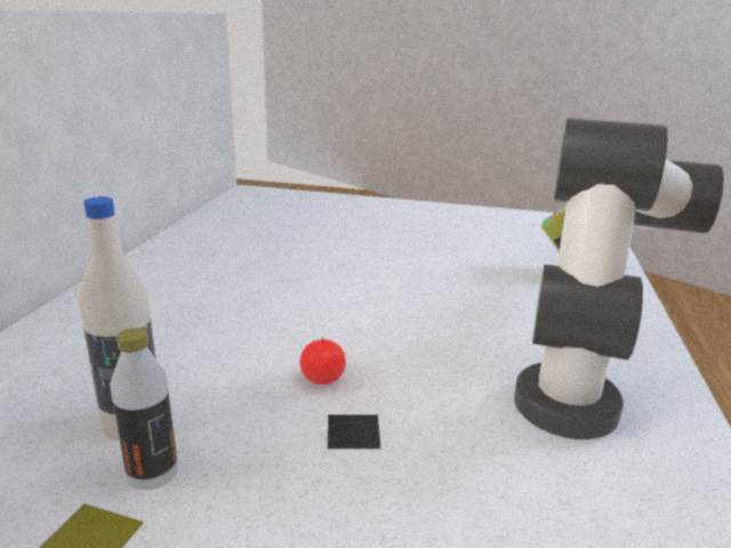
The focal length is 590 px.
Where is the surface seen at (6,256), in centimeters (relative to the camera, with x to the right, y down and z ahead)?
(-59.5, -2.9, 97.7)

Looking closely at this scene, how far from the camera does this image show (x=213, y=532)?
0.614 meters

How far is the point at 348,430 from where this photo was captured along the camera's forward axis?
2.514 feet

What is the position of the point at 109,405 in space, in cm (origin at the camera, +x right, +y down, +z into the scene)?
(-31.2, 16.1, 71.9)

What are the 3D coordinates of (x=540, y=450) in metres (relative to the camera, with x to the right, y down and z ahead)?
(0.222, 0.223, 0.746)

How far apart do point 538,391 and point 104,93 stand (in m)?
0.991

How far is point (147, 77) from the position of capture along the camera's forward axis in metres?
1.318

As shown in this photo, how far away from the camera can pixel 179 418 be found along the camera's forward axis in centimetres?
78.3

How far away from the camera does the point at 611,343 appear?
718 millimetres

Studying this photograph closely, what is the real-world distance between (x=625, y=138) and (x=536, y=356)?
383mm

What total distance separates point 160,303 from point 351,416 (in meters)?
0.483

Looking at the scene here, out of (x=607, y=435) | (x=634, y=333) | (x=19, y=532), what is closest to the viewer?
(x=19, y=532)

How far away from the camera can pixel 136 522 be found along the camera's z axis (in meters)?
0.619

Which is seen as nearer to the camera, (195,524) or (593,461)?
(195,524)

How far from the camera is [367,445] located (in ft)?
2.431

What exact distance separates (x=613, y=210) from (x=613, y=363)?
1.057 feet

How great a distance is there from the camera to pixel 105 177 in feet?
3.971

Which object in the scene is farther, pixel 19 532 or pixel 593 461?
pixel 593 461

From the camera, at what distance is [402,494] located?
67.0 centimetres

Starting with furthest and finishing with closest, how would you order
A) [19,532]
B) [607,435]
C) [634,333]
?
[607,435] → [634,333] → [19,532]

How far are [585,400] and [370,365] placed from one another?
12.37 inches

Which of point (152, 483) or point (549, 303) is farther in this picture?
point (549, 303)

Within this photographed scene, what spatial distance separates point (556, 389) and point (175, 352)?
1.888 feet
